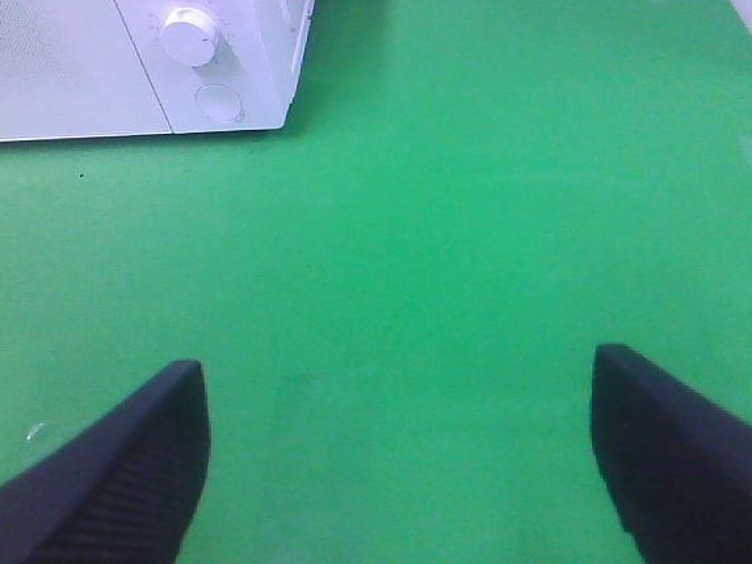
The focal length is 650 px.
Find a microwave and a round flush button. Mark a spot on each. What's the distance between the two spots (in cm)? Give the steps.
Microwave: pixel (105, 33), depth ~ 45.9 cm
Round flush button: pixel (219, 101), depth ~ 49.9 cm
Gap in the image plane ~ 7.9 cm
Depth gap = 49.9 - 45.9 = 4.0 cm
Total distance = sqrt(gap in the image plane**2 + depth gap**2) = sqrt(7.9**2 + 4.0**2) = 8.9 cm
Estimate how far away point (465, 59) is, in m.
0.590
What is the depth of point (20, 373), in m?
0.417
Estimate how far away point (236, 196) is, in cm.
50.1
